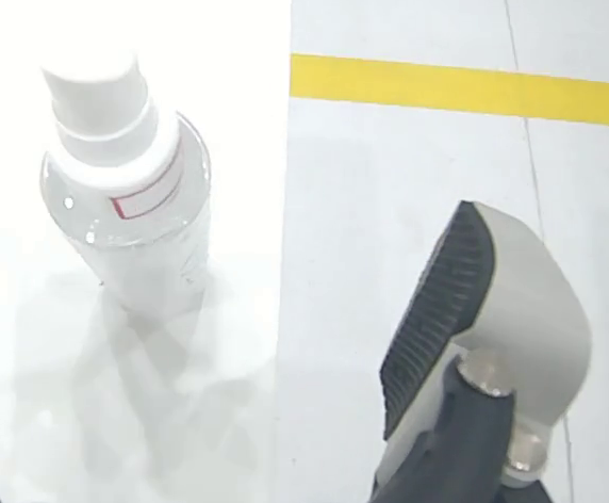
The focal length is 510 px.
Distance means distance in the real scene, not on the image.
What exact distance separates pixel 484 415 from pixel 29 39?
0.783 ft

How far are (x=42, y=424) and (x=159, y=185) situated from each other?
12.9cm

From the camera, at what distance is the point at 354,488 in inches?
31.24

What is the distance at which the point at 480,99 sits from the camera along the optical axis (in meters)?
1.028

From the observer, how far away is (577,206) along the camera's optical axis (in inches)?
39.17

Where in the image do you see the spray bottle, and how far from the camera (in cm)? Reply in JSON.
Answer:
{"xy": [128, 198], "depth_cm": 9.9}

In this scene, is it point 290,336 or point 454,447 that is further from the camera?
point 290,336

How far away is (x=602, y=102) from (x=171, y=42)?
3.535ft

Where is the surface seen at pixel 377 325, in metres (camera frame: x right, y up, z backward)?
(0.104, -0.128, -0.864)

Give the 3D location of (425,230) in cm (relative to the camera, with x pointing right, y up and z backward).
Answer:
(19.4, 2.2, -92.5)

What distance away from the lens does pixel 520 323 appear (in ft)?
0.281

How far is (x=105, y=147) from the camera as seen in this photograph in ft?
0.291

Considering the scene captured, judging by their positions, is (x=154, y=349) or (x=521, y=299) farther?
(x=154, y=349)

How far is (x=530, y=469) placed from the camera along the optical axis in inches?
3.45

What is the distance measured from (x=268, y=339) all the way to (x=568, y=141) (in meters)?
0.995

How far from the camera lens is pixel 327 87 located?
0.974 m

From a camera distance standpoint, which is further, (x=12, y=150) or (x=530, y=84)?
(x=530, y=84)

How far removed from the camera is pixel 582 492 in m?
0.856
